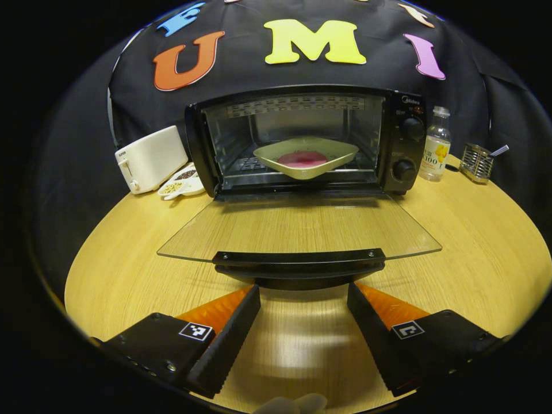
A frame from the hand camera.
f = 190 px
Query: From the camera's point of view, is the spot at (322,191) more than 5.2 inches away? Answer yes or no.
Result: Yes
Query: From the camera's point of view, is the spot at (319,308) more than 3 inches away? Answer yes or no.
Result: Yes
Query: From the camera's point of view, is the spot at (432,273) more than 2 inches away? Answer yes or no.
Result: Yes
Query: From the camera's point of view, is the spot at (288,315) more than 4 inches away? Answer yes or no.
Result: Yes
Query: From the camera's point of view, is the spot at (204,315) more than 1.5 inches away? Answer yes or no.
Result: Yes
